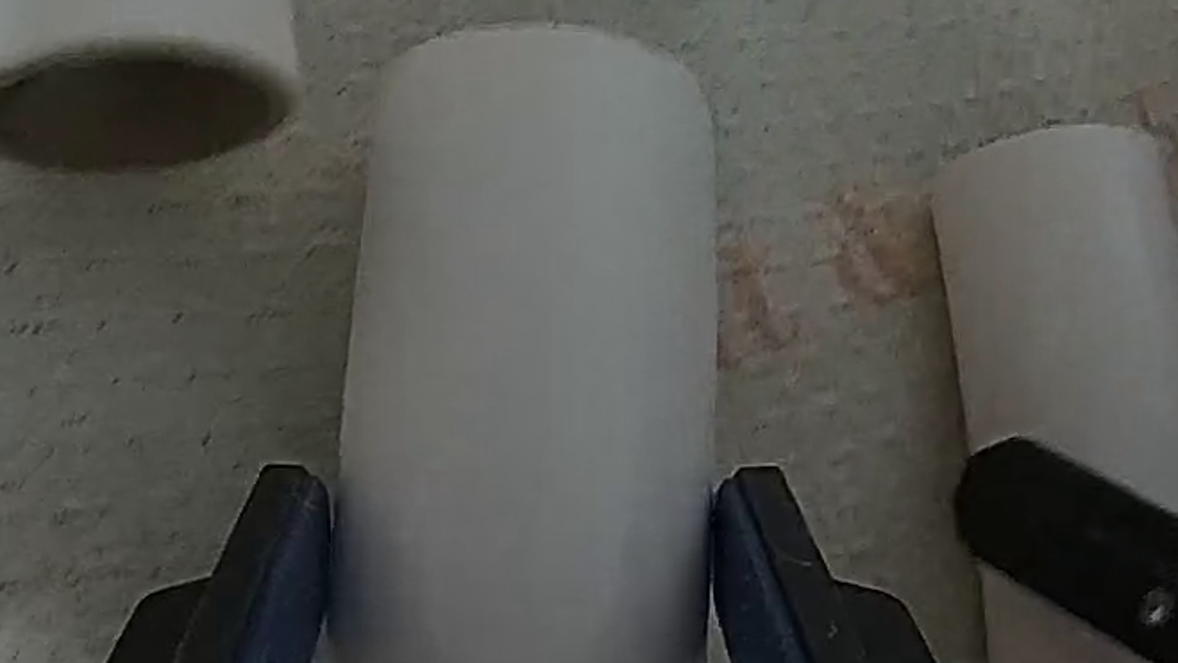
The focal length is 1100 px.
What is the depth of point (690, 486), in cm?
11.3
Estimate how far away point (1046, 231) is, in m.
0.16
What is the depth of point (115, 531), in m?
0.12
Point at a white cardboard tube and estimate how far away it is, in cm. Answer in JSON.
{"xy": [526, 458], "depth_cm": 10.4}
